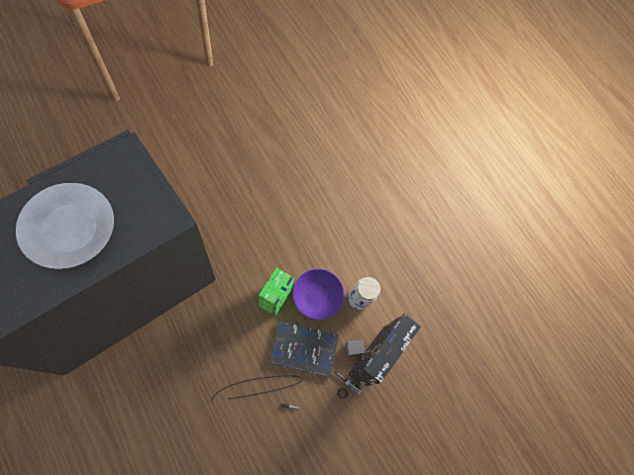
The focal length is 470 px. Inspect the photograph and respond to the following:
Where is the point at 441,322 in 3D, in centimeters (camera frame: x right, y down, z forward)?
(42.3, 28.8, 159.7)

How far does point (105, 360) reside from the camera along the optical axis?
1.44m

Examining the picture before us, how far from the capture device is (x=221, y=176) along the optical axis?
1.69 metres

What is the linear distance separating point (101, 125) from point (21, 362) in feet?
3.02

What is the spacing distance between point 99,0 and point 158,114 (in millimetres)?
456

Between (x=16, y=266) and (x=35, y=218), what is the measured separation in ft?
0.36

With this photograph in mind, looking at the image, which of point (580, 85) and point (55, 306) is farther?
point (580, 85)

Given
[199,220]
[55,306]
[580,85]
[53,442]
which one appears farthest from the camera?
[580,85]

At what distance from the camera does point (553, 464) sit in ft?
4.86

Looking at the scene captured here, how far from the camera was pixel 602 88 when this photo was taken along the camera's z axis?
203.2 centimetres

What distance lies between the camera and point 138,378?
1.43 meters

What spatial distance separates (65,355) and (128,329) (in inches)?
7.32

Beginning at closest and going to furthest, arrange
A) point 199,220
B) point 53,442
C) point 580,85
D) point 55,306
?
point 55,306 → point 53,442 → point 199,220 → point 580,85

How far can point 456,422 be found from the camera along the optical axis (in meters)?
1.49

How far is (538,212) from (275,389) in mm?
1171

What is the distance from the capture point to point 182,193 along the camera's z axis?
1.65m

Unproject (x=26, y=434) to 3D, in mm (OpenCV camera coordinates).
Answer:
(-833, 566, 1345)

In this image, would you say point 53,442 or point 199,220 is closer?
point 53,442

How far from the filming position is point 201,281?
1470mm

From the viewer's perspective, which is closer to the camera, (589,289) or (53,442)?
(53,442)

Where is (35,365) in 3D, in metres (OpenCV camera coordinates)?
(-0.715, 0.326, 1.192)

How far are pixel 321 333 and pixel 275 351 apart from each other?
0.16 meters

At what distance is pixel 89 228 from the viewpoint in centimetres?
104.4
